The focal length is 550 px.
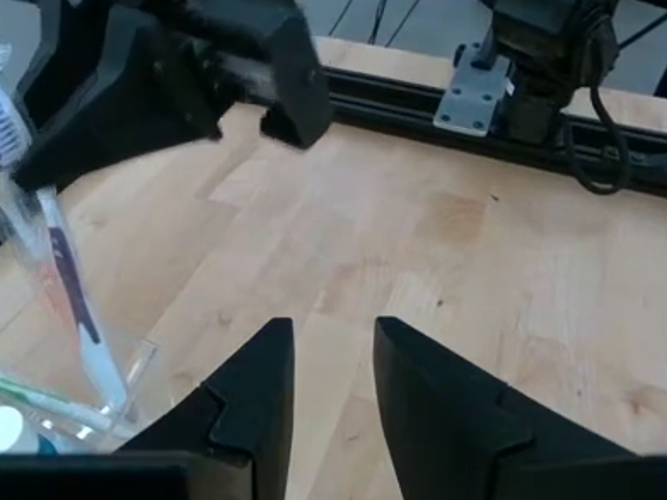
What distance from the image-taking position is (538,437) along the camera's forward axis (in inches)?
2.53

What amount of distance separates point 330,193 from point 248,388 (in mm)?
405

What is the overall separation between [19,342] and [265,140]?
0.921 feet

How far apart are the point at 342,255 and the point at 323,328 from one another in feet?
0.232

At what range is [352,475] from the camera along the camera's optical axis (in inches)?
12.08

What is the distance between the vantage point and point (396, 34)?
250.8 cm

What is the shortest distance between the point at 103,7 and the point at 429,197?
316 mm

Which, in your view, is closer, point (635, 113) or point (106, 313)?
point (106, 313)

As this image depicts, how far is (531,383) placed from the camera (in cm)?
35.5

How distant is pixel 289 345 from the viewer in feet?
0.304

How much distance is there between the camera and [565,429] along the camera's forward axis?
0.067 m

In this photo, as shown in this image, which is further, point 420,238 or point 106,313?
point 420,238

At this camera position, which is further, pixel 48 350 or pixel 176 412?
pixel 48 350

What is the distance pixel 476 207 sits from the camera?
471 mm

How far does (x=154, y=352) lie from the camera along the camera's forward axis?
35.4 cm

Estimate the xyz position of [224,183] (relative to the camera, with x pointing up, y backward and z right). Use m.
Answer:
(0.058, -0.479, -0.097)

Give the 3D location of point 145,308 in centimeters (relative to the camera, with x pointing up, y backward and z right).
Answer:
(-4.1, -37.9, -13.2)
